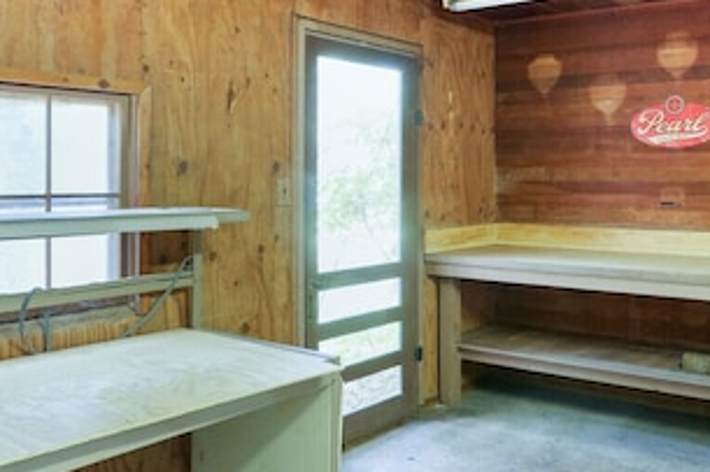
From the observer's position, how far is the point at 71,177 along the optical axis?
291 cm

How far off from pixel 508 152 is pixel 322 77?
1604 mm

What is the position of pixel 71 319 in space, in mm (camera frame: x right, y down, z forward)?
(-991, 290, 2927)

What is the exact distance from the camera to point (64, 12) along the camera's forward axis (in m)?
2.80

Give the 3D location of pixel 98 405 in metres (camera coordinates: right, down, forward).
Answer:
(-0.69, 0.47, 2.28)

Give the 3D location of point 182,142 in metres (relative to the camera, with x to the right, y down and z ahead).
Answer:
(-0.68, -0.39, 3.16)

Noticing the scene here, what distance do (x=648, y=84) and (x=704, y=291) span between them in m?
1.46

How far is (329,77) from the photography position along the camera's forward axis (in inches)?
147

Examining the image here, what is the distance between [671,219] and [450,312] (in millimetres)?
1409

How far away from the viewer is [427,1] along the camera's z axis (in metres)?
4.14

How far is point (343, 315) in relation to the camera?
388cm

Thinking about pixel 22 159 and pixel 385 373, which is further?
pixel 385 373

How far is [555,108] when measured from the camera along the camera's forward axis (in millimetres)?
4494

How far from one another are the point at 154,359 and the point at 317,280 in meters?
1.11

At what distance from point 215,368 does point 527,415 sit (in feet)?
7.22

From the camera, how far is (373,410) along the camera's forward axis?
159 inches

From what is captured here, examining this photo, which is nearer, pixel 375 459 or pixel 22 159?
pixel 22 159

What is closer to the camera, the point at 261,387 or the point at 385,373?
the point at 261,387

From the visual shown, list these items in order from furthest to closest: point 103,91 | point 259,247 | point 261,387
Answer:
1. point 259,247
2. point 103,91
3. point 261,387

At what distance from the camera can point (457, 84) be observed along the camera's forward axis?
4442mm

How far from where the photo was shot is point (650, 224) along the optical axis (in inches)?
162

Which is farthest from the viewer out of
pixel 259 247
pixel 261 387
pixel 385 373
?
pixel 385 373

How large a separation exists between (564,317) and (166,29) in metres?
2.88
